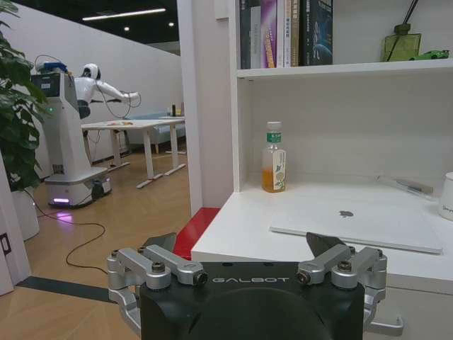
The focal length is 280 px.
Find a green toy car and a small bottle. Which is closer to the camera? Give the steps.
Green toy car: pixel (433, 54), depth ≈ 61.0 cm
Small bottle: pixel (274, 156), depth ≈ 73.0 cm
Comparison: 61.0 < 73.0
Closer to the camera: green toy car
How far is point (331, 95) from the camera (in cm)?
85.2
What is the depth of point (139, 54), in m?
5.005
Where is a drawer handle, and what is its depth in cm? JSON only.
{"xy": [376, 327], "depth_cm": 40.9}
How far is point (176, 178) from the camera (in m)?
3.411
